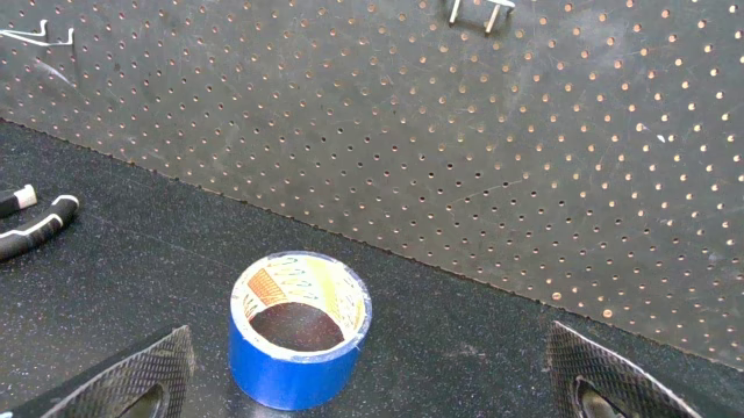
* **the blue tape alignment move from the tool axis:** 1.8 inches to the left, 4.5 inches down.
* **claw tip to the tape roll distance:** 8.4 inches.
* **end effector lateral offset to the pegboard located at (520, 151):** 4.8 inches to the right.
